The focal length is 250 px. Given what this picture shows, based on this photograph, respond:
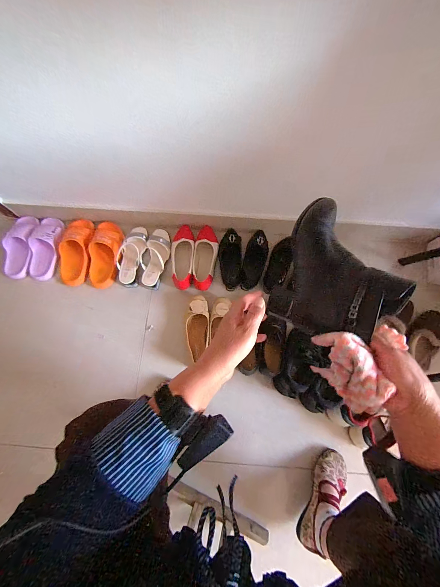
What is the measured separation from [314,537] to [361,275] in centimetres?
64.7

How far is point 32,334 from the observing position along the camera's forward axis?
87.2 centimetres

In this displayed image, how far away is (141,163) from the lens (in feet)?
4.34

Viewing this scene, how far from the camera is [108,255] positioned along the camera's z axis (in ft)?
2.84

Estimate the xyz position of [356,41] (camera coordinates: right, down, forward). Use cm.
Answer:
(45.7, -84.0, 81.9)

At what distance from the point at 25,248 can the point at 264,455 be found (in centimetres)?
105.8

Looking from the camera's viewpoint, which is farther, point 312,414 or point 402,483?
point 312,414

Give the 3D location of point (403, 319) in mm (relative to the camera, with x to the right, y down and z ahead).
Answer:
(585, 83, 781)

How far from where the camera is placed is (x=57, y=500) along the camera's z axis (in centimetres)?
25.9

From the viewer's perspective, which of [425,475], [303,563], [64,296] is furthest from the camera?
[64,296]

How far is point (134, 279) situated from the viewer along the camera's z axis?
858 mm

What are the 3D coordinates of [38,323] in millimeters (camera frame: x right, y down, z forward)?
(-643, 105, 870)

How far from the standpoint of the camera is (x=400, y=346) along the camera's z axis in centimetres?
31.7

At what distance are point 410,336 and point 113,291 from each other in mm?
980

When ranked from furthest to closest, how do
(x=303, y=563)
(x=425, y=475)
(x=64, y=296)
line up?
(x=64, y=296), (x=303, y=563), (x=425, y=475)

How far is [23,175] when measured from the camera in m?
0.88

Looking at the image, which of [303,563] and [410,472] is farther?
[303,563]

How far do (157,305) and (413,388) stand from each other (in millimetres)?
743

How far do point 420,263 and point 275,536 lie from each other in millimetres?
1002

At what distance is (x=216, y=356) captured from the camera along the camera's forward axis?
1.021 ft

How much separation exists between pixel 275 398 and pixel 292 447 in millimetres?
141

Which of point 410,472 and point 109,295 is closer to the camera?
point 410,472

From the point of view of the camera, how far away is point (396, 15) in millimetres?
727
